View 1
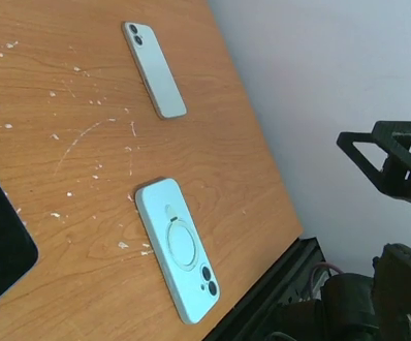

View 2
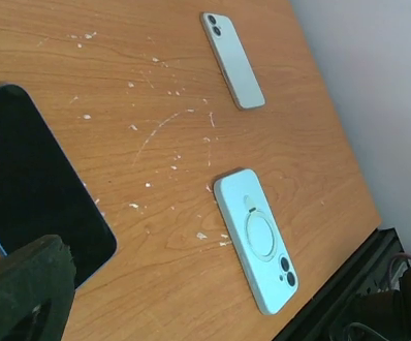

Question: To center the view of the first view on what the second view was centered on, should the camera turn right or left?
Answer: left

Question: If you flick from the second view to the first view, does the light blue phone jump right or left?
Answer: left

